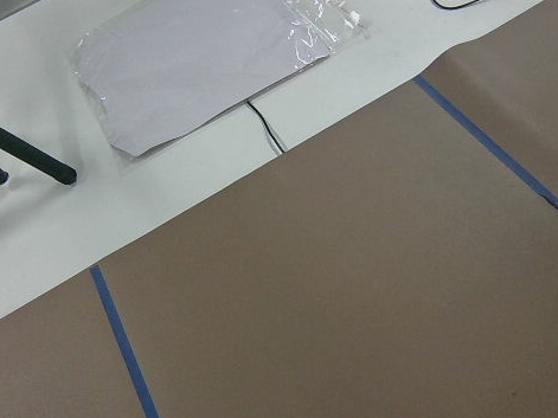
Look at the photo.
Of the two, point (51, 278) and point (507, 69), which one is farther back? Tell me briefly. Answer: That's point (51, 278).
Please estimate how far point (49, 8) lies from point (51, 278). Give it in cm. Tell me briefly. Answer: 56.7 centimetres
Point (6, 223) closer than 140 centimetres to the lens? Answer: Yes.
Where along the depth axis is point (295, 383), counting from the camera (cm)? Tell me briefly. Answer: About 46.2 centimetres from the camera.
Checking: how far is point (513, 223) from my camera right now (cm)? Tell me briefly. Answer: I'd say 49.2 centimetres.
